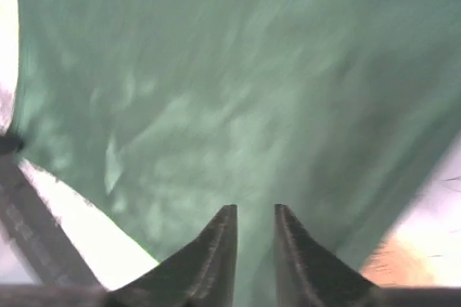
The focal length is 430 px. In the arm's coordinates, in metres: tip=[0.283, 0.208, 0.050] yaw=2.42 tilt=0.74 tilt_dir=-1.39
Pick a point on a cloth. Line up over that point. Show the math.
Cloth: at (293, 51)
Spot straight below the gripper: (312, 171)
Error right in the picture ≈ -0.010 m
Error up in the picture ≈ 0.048 m
Picture right, in the arm's axes = (cos(yaw), sin(yaw)) = (cos(2.42), sin(2.42)) = (-0.751, 0.661)
Picture up, in the arm's axes = (-sin(yaw), cos(yaw)) = (-0.661, -0.751)
Move = error right × picture right + error up × picture up = -0.010 × (-0.751, 0.661) + 0.048 × (-0.661, -0.751) = (-0.024, -0.043) m
Goal = tip + move = (0.283, 0.208) + (-0.024, -0.043) = (0.259, 0.165) m
Length of the move = √((-0.024)² + (-0.043)²) = 0.049 m
Already lined up (within 0.02 m)? 0.049 ≥ 0.02, so no
